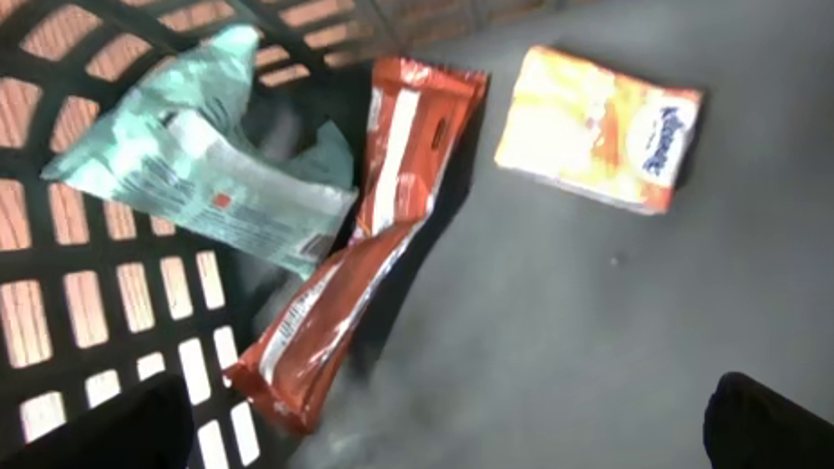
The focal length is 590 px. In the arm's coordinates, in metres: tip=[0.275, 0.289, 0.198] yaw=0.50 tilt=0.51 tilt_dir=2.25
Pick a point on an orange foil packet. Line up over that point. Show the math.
Orange foil packet: pixel (425, 96)
Going straight down, the gripper lands at: (482, 287)
Error right in the image ≈ -0.026 m
Error up in the image ≈ 0.086 m
Image right, in the arm's axes = (cos(yaw), sin(yaw)) = (cos(0.50), sin(0.50)) = (0.878, 0.479)
Image up, in the arm's axes = (-sin(yaw), cos(yaw)) = (-0.479, 0.878)
Move = error right × image right + error up × image up = -0.026 × (0.878, 0.479) + 0.086 × (-0.479, 0.878) = (-0.064, 0.063) m
New position = tip + move = (0.275, 0.289) + (-0.064, 0.063) = (0.211, 0.352) m
Length of the move = √((-0.064)² + 0.063²) = 0.090 m
Lined up before the move (within 0.02 m)? 0.090 ≥ 0.02, so no
